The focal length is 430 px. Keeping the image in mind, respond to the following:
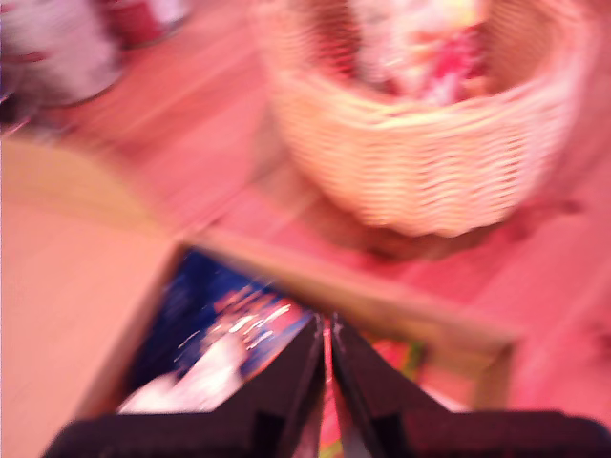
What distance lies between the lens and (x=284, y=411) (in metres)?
0.078

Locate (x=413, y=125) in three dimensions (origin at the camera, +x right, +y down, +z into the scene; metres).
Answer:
(0.055, -0.059, 0.234)

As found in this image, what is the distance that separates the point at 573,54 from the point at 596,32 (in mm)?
208

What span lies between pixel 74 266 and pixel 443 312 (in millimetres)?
220

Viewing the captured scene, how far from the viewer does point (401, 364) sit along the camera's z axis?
243mm

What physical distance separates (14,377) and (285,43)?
25.9cm

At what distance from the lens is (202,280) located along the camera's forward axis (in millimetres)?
276

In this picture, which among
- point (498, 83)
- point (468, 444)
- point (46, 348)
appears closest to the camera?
point (468, 444)

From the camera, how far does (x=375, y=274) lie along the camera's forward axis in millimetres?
305

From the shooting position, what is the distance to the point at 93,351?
23.8cm

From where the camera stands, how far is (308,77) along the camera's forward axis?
27.1cm

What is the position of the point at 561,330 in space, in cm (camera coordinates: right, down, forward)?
(15.7, 6.1, 27.3)

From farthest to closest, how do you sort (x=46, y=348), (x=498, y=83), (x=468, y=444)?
(x=498, y=83) > (x=46, y=348) > (x=468, y=444)

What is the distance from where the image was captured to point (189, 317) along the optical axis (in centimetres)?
26.5

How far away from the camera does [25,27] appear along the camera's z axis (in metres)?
0.399

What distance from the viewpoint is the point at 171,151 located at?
38.8cm

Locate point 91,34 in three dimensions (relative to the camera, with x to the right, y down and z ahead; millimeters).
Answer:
(-219, -198, 430)

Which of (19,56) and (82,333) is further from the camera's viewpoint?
(19,56)

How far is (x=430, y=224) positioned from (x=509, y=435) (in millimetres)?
249

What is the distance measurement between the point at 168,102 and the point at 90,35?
104mm

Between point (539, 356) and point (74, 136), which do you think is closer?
point (539, 356)

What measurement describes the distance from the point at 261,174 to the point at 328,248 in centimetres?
9.4
